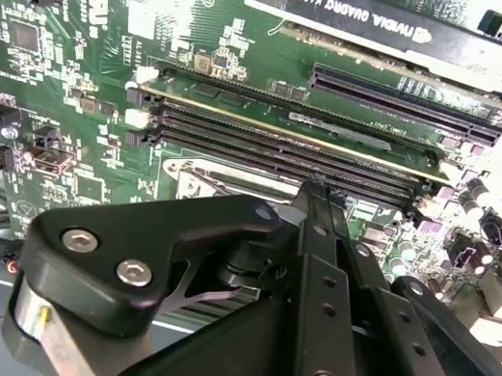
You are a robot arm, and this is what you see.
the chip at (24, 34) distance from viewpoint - 17 centimetres.
